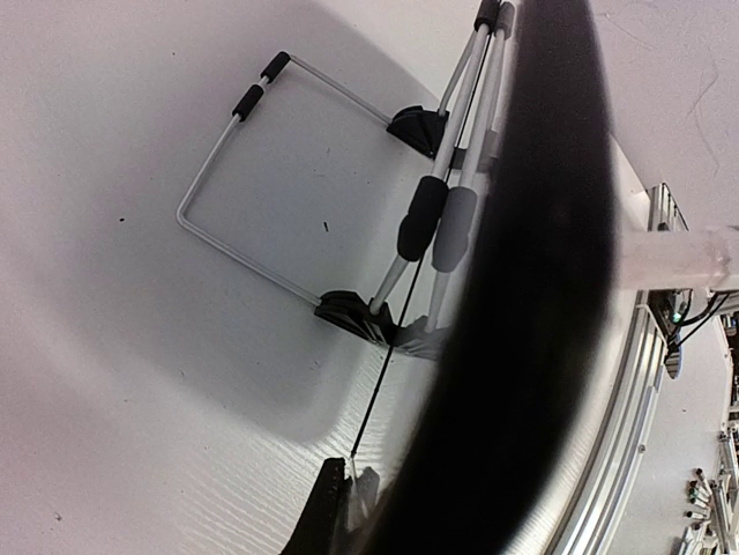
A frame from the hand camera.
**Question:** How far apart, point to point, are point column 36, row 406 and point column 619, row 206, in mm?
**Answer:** Looks like 657 mm.

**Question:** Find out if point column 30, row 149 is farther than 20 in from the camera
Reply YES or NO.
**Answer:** NO

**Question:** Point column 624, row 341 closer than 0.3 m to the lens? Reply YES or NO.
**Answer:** NO

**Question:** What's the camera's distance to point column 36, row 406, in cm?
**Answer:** Somewhere near 14.5 cm.

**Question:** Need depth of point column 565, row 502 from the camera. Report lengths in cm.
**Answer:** Approximately 29.4 cm.

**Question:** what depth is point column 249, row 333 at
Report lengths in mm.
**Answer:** 210 mm.

